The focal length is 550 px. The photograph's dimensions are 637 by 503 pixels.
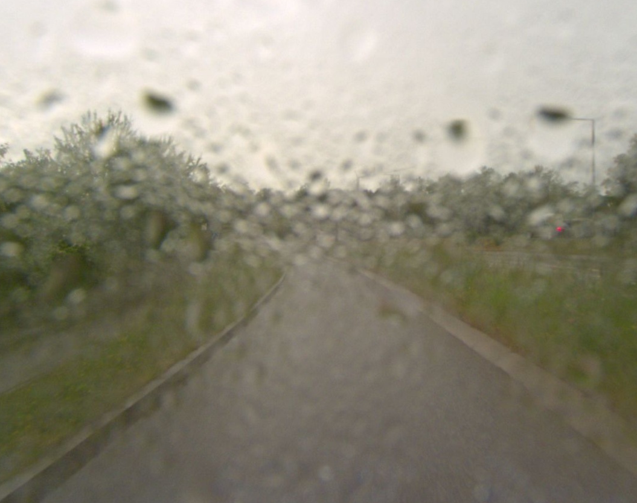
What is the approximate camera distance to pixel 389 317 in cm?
1200

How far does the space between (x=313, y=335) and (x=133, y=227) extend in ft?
59.8

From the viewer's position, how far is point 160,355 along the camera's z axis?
757 centimetres

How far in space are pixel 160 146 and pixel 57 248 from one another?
34.4 feet

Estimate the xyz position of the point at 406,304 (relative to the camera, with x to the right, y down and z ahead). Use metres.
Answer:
(2.33, 1.37, 14.11)

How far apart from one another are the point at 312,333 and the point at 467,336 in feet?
10.00

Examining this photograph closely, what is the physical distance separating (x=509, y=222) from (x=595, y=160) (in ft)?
106

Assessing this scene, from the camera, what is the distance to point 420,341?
9115 millimetres

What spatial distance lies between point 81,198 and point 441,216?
5363cm

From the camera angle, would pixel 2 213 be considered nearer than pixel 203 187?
Yes

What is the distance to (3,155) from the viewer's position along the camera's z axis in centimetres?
2453

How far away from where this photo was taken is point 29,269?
14444mm

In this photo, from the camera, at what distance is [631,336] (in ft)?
16.7

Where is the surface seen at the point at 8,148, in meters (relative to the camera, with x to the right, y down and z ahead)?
(-13.45, -4.55, 24.88)

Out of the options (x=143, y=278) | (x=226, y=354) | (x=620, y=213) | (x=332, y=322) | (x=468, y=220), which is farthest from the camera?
(x=468, y=220)

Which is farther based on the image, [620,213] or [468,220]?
[468,220]

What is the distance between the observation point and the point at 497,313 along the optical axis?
343 inches

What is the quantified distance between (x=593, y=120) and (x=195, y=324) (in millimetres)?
29983

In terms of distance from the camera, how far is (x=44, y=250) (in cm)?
1553

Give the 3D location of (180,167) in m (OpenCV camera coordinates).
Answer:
(-6.69, -4.12, 27.57)

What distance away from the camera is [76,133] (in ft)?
87.6

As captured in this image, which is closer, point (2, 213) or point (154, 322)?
point (154, 322)

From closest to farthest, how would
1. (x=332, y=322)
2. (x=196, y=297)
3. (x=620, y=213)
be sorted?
(x=332, y=322), (x=196, y=297), (x=620, y=213)
